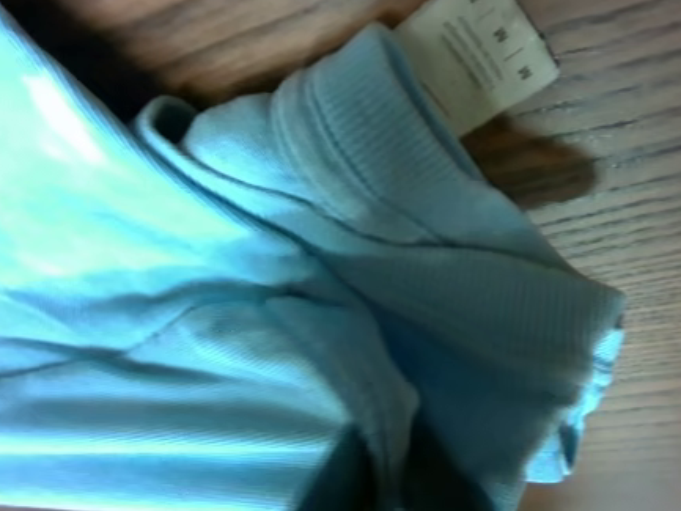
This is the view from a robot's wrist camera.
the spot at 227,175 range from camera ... 11 centimetres.
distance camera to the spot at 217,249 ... 12 centimetres.
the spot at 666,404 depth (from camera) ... 17 centimetres.
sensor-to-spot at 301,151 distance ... 10 centimetres.
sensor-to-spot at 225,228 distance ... 12 centimetres.
